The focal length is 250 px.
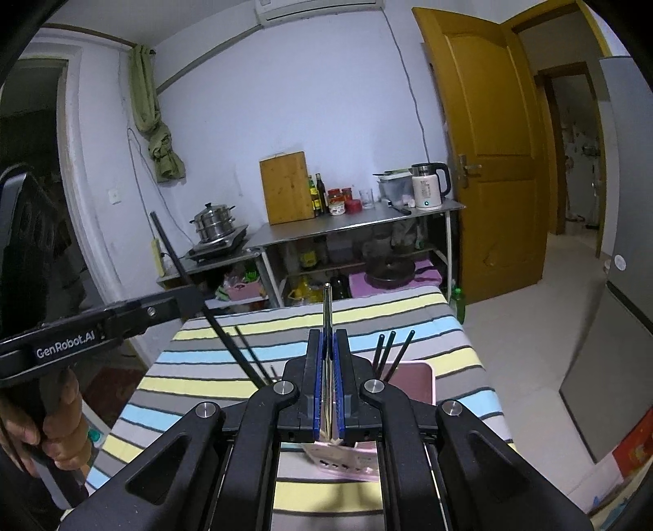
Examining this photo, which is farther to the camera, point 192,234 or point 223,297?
point 192,234

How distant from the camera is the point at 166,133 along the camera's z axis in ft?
4.239

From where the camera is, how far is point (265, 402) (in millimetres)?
69

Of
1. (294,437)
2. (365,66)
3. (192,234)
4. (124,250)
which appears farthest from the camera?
(192,234)

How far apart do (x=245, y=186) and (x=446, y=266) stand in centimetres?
140.0

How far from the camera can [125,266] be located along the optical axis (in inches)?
42.88

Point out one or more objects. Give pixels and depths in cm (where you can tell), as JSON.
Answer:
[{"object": "pink utensil holder", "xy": [412, 381], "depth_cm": 25.5}, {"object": "thin metal utensil handle", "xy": [326, 306]}, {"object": "striped table", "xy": [285, 338], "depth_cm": 56.0}]

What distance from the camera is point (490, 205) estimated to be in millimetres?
1226

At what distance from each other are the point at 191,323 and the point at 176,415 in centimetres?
37.4

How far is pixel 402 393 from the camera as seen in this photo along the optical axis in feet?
0.244

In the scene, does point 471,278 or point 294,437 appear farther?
point 471,278

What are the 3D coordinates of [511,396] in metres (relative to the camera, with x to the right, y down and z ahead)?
(0.896, 0.583, 0.842)

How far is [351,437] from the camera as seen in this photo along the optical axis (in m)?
0.066

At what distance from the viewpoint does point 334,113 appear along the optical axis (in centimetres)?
137.3

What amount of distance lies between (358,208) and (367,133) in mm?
506

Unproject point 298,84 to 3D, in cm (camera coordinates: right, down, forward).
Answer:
(-17.1, -123.0, 128.8)

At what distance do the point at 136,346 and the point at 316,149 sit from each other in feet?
5.557

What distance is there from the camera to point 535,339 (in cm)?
105.3
